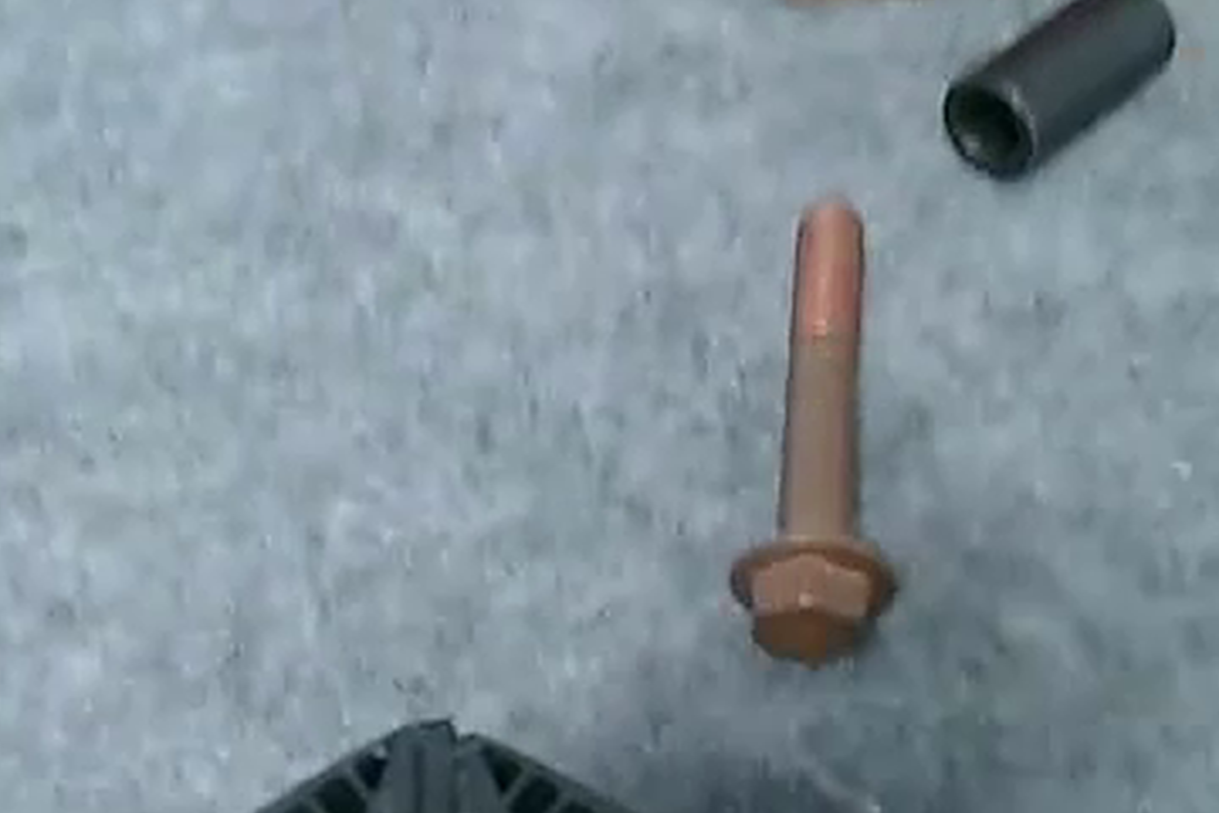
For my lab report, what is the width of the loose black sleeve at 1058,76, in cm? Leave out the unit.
1.7
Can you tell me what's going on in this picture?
A copper-coloured flanged bolt and a dark hollow tube lie on a mottled grey surface, with the tip of a dark gripper showing at the bottom edge.
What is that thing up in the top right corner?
A dark hollow tube
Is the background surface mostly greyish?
Yes, the surface is a mottled grey.
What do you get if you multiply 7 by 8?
Seven times eight is 56.
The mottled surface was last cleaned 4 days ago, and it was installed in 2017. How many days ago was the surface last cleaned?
It was last cleaned 4 days ago.
